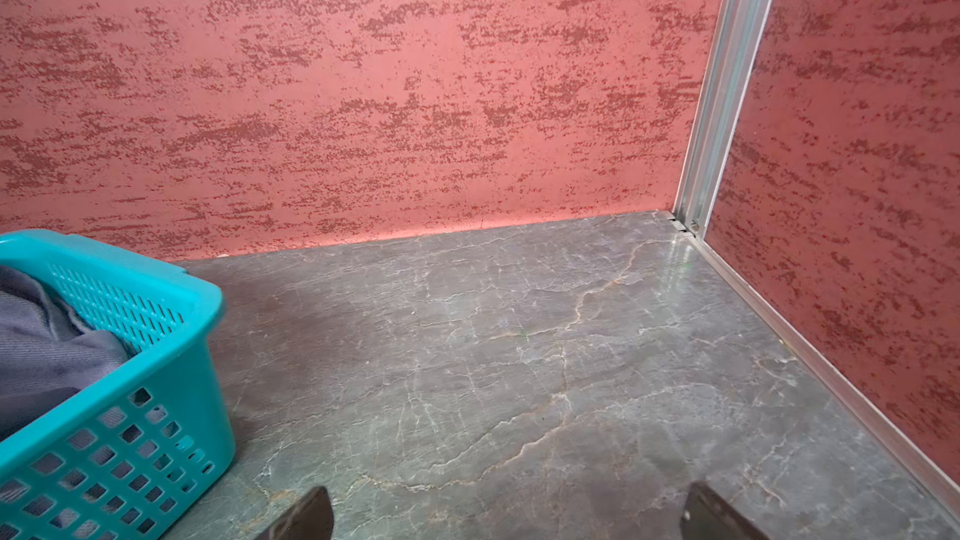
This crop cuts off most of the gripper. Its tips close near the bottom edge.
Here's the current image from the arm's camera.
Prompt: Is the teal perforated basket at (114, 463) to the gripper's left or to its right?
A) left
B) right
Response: A)

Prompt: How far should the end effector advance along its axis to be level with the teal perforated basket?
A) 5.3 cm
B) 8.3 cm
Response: A)

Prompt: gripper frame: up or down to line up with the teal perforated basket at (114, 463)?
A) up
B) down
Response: B)

